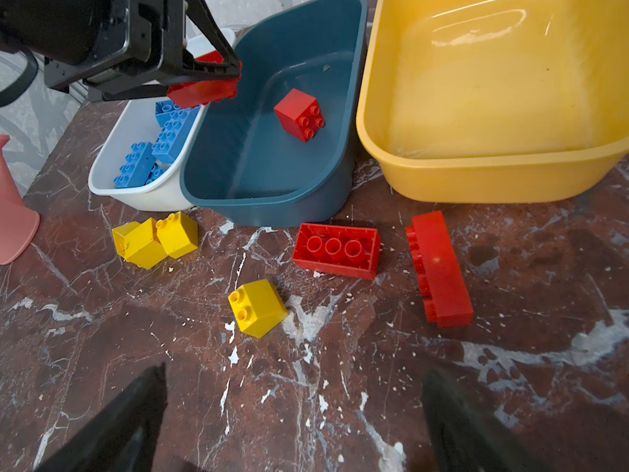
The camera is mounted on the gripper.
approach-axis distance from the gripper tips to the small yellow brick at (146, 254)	20.4 centimeters.
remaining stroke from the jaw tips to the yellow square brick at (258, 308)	11.0 centimeters.
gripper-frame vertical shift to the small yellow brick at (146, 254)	Down by 9.2 centimeters.
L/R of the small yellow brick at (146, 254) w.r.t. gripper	Left.
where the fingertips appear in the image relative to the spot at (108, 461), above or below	Above.
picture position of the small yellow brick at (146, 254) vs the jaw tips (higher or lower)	Higher.
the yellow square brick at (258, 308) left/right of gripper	Left.
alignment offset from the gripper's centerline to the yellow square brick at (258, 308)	Left by 2.6 centimeters, down by 7.5 centimeters.
